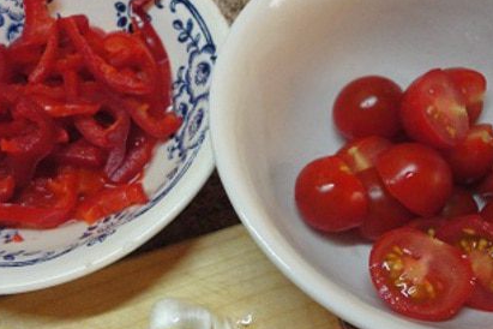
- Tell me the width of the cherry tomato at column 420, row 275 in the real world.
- 31 millimeters
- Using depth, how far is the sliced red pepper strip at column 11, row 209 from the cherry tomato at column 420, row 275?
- 133 millimeters
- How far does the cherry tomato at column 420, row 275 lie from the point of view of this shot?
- 285 millimeters
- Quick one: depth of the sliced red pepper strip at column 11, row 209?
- 323 millimeters
